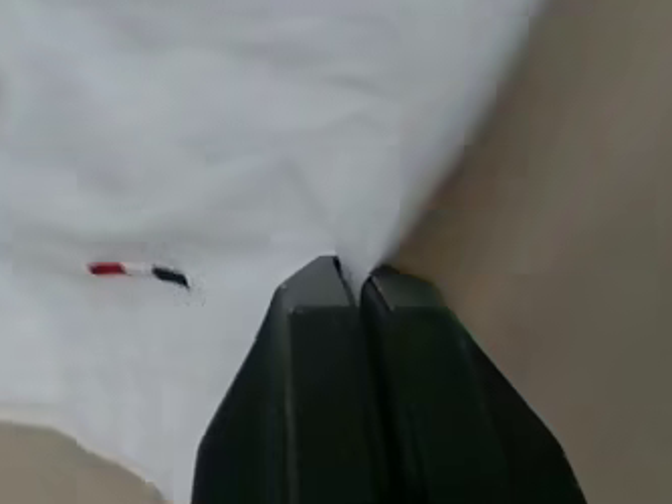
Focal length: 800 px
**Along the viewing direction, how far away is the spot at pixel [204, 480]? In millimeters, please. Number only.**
66

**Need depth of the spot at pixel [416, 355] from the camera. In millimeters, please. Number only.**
71

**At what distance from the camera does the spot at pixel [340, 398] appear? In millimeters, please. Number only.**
67

